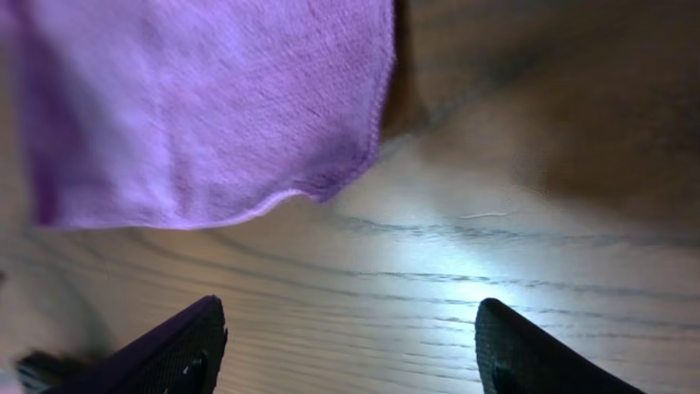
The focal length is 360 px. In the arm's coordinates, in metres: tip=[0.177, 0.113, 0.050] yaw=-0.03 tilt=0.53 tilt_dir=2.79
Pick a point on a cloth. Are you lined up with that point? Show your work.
Cloth: pixel (202, 102)
Going straight down, the gripper lands at: (420, 244)
Offset right in the image ≈ -0.120 m
Offset up in the image ≈ 0.056 m
Image right, in the arm's axes = (cos(yaw), sin(yaw)) = (cos(-0.03), sin(-0.03)) = (1.000, -0.030)
Image up, in the arm's axes = (-sin(yaw), cos(yaw)) = (0.030, 1.000)
Move = offset right × image right + offset up × image up = -0.120 × (1.000, -0.030) + 0.056 × (0.030, 1.000) = (-0.118, 0.060) m
Goal = tip + move = (0.177, 0.113) + (-0.118, 0.060) = (0.059, 0.173) m
Length of the move = √((-0.118)² + 0.060²) = 0.132 m
Lined up (within 0.02 m)? 0.132 ≥ 0.02, so no
